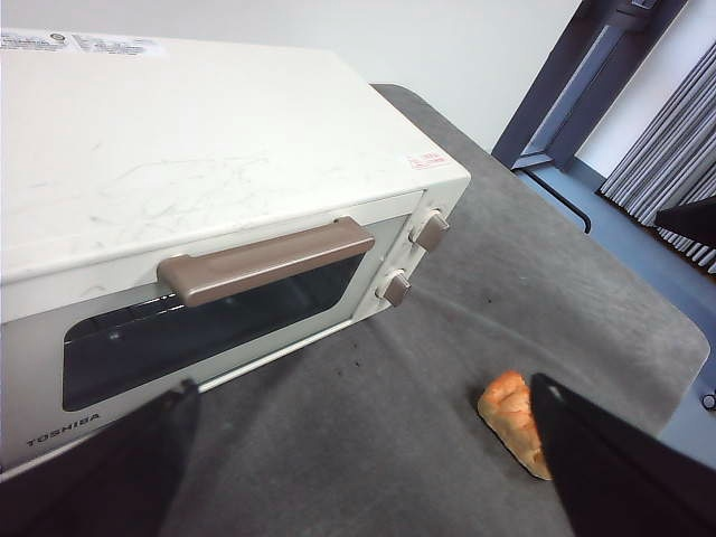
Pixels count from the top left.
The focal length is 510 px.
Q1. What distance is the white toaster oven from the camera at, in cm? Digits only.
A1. 27.0

